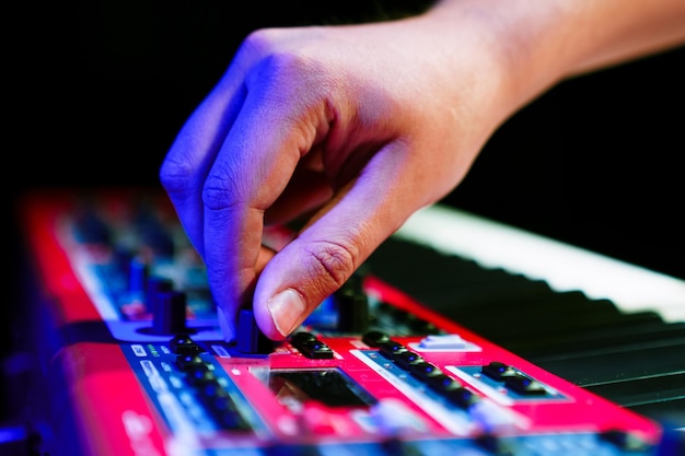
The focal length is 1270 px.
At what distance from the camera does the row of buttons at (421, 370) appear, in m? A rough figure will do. 0.45 metres.
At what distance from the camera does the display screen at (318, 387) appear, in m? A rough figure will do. 0.44 metres.
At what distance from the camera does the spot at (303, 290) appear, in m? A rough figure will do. 0.49 metres.
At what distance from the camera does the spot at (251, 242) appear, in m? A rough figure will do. 0.49 metres.
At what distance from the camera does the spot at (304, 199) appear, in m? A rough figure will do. 0.58 metres.
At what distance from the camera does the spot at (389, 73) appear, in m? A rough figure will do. 0.52 metres.
